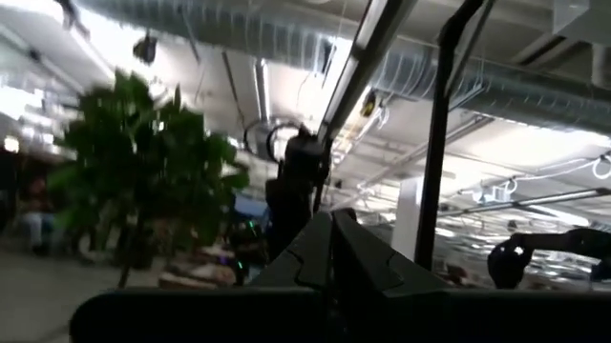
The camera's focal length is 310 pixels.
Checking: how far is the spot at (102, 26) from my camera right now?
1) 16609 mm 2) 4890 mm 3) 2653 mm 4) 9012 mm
3
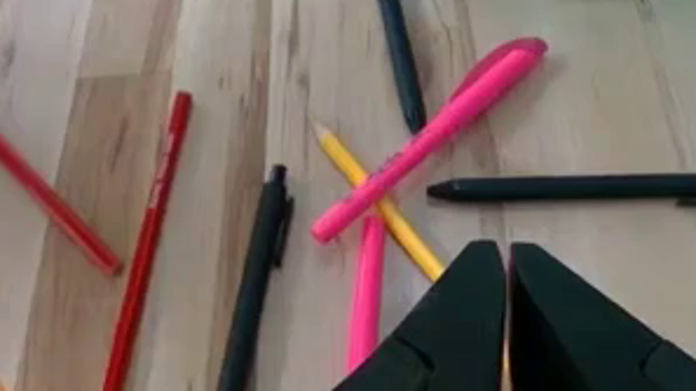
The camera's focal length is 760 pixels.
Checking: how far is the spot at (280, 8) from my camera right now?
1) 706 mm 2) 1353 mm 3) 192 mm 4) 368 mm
4
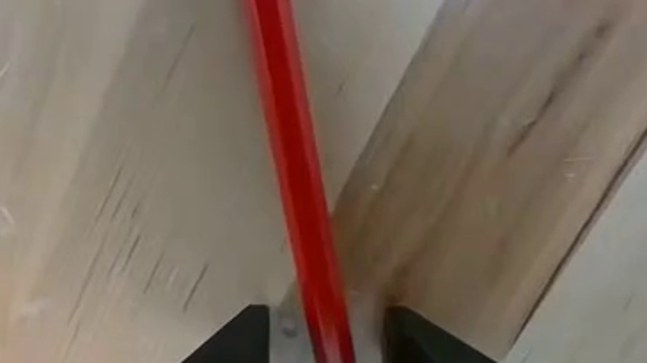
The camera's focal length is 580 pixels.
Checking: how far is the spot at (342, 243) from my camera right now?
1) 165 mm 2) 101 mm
2
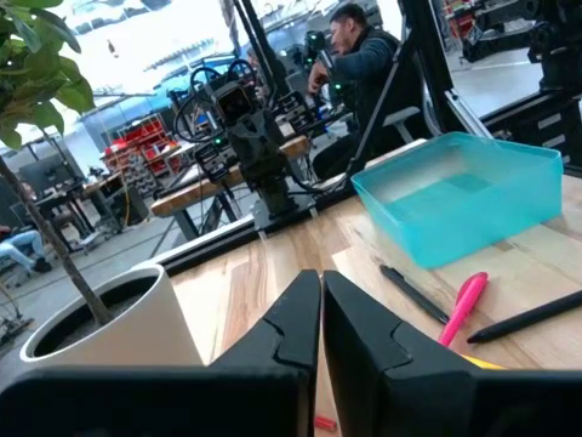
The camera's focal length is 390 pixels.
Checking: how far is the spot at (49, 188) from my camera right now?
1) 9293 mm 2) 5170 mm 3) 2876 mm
2
